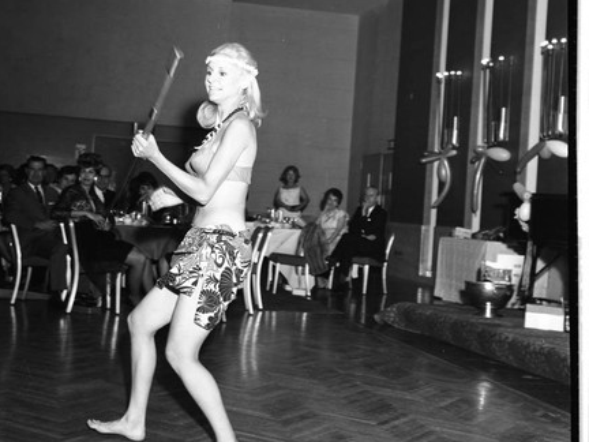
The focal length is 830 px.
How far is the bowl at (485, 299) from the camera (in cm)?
634.0
